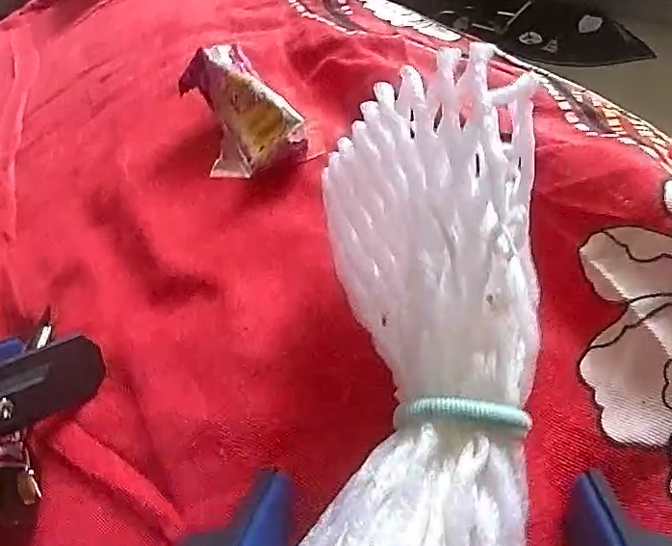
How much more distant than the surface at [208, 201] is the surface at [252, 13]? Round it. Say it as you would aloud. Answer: ten centimetres
